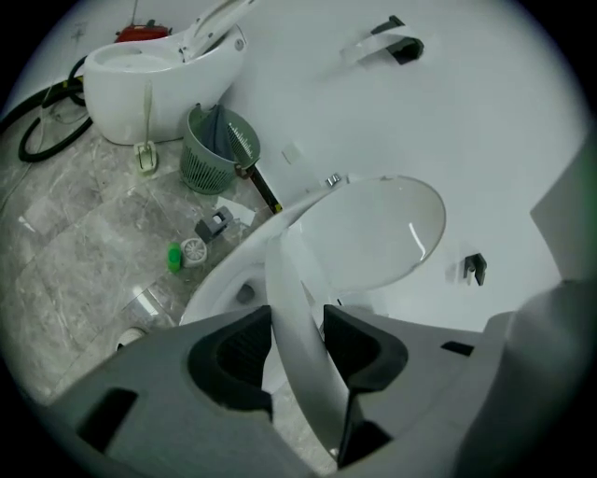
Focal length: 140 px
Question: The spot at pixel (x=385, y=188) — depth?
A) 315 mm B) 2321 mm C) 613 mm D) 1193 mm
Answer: A

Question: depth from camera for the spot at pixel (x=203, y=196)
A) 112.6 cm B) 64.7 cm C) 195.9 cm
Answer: B

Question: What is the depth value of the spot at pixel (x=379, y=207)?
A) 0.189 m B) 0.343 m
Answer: B

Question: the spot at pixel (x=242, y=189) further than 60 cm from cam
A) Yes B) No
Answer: A

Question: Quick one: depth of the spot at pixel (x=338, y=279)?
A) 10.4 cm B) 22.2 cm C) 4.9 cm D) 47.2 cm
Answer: D

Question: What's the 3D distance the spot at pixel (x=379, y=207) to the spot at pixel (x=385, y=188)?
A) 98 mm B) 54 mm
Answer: B

